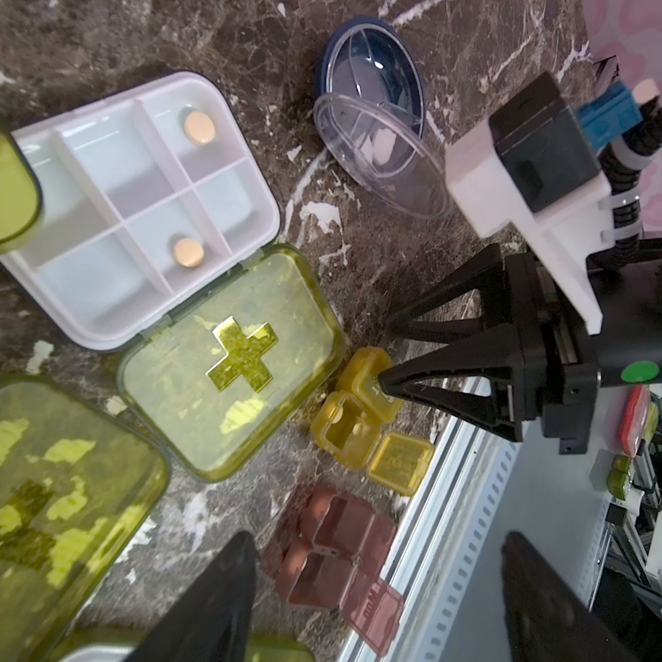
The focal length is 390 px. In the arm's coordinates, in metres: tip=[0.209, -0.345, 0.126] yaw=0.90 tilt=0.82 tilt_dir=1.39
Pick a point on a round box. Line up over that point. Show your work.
Round box: at (370, 79)
Going straight down, the gripper lands at: (205, 429)
Error right in the image ≈ 0.098 m
Error up in the image ≈ 0.172 m
Image right, in the arm's axes = (cos(yaw), sin(yaw)) = (cos(0.90), sin(0.90)) = (0.622, 0.783)
Image up, in the arm's axes = (-sin(yaw), cos(yaw)) = (-0.783, 0.622)
Move = error right × image right + error up × image up = 0.098 × (0.622, 0.783) + 0.172 × (-0.783, 0.622) = (-0.074, 0.184) m
Goal = tip + move = (0.209, -0.345) + (-0.074, 0.184) = (0.135, -0.161) m
Distance to move = √((-0.074)² + 0.184²) = 0.198 m
Lined up already (within 0.02 m)? 0.198 ≥ 0.02, so no
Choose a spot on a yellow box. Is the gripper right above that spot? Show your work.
Yellow box: at (354, 409)
Going straight down, the gripper lands at: (205, 429)
Error right in the image ≈ 0.076 m
Error up in the image ≈ -0.004 m
Image right, in the arm's axes = (cos(yaw), sin(yaw)) = (cos(0.90), sin(0.90)) = (0.622, 0.783)
Image up, in the arm's axes = (-sin(yaw), cos(yaw)) = (-0.783, 0.622)
Move = error right × image right + error up × image up = 0.076 × (0.622, 0.783) + (-0.004) × (-0.783, 0.622) = (0.050, 0.057) m
Goal = tip + move = (0.209, -0.345) + (0.050, 0.057) = (0.259, -0.288) m
Distance to move = √(0.050² + 0.057²) = 0.076 m
Lined up (within 0.02 m)? 0.076 ≥ 0.02, so no
